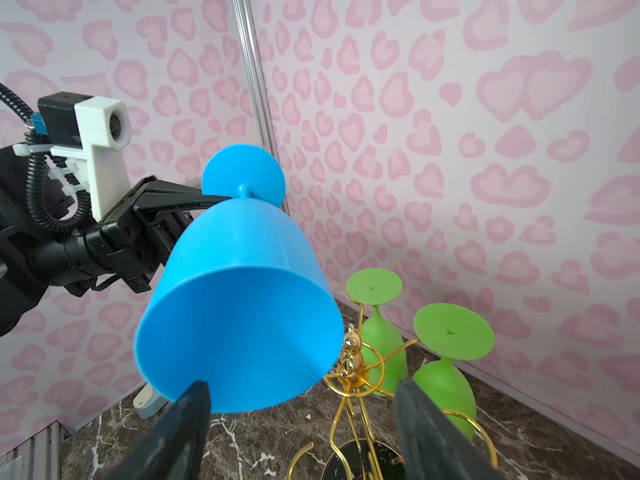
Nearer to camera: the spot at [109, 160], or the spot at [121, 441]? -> spot at [109, 160]
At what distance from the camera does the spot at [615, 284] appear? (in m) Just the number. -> 0.405
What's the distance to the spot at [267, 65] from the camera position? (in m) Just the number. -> 0.705
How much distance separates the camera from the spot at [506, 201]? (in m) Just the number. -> 0.458
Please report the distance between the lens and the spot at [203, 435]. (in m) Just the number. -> 0.080
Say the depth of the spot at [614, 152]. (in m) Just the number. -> 0.360
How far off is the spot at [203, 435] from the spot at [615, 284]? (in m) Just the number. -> 0.550
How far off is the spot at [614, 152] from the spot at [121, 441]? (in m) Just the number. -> 0.946
